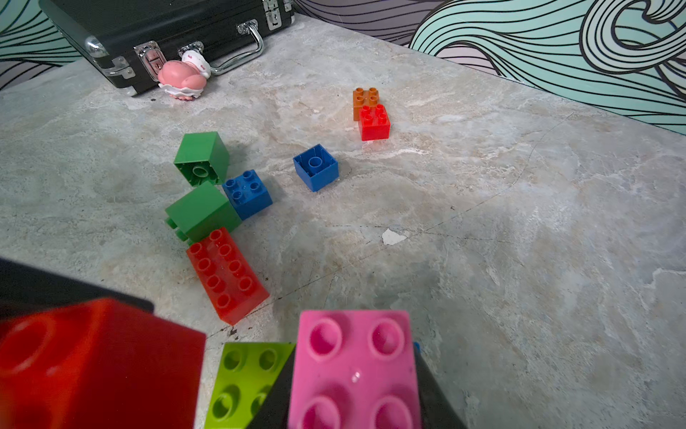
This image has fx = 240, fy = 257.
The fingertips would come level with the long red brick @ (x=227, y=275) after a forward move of 77 mm.
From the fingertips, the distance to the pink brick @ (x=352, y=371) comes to 35 mm.
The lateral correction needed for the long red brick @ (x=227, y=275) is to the left.
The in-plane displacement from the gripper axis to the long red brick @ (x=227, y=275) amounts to 92 mm left and 31 mm down.
